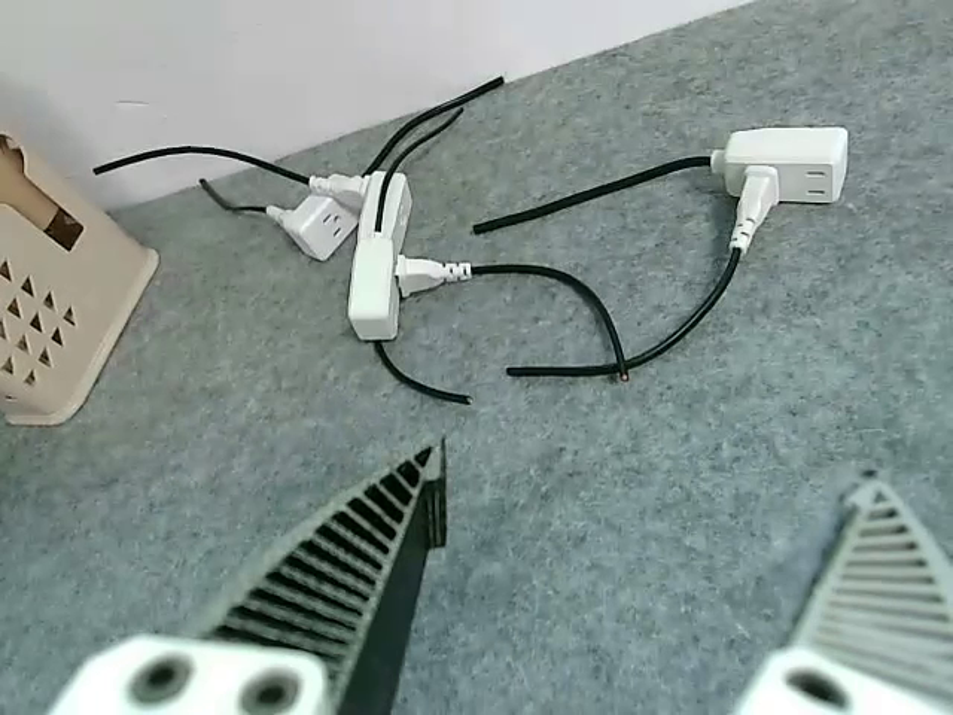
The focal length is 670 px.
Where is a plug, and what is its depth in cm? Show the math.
Pixel: (806, 155)
Endpoints: (779, 128), (779, 200)
Size in the image = 200 - 128 = 72 px
Actual size ≈ 3.1 cm
Distance = focal length * actual size / size in the image = 670 * 3.1 / 72 = 28.8 cm
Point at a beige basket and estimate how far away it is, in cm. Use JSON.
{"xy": [75, 282], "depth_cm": 42.7}
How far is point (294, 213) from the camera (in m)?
0.406
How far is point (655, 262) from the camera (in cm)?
31.8
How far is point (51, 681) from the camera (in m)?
0.314
